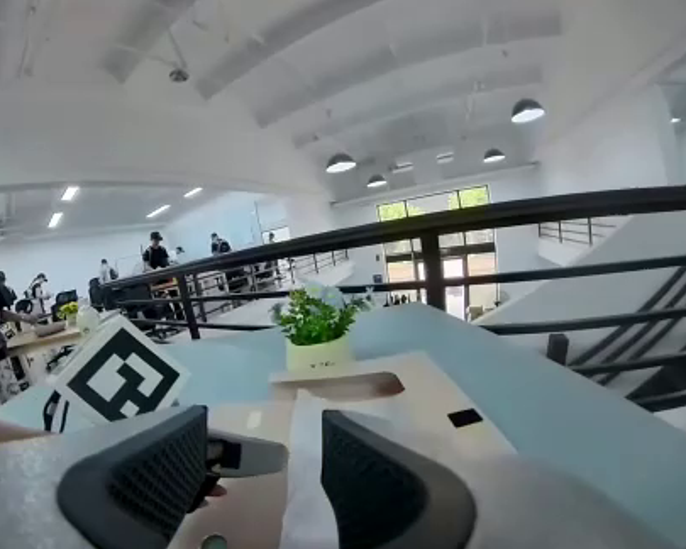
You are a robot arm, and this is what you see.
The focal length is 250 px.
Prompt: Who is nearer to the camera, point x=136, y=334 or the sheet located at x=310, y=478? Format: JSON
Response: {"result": "point x=136, y=334"}

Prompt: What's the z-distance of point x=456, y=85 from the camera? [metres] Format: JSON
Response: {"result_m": 4.42}

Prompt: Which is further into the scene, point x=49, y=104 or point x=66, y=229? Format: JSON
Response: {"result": "point x=66, y=229"}

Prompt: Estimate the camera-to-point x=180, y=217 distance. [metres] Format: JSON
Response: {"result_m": 5.12}

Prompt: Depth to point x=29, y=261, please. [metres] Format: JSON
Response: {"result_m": 2.87}

